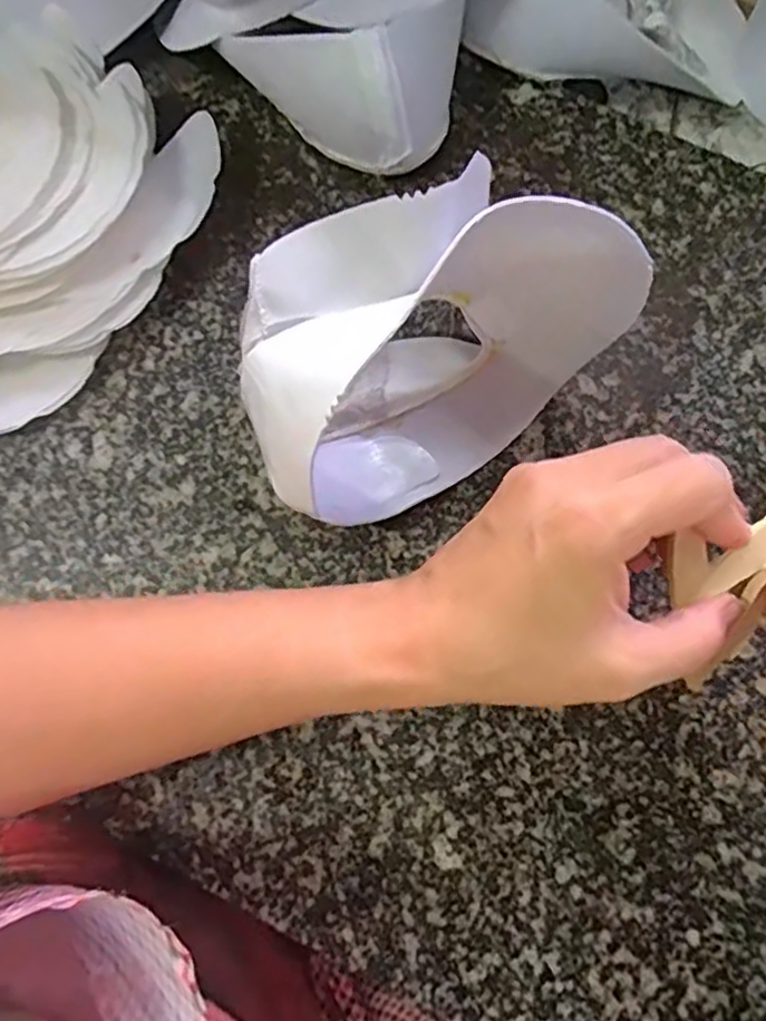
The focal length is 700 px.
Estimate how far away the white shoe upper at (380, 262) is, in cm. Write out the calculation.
Endpoints: (250, 423), (634, 231)
Real size ≈ 15.8 cm
Size in the image = √((634 − 250)² + (423 − 231)²) = 429 px
Distance from the camera = focal length × real size ÷ size in the image = 700 × 15.8 ÷ 429 = 25.8 cm
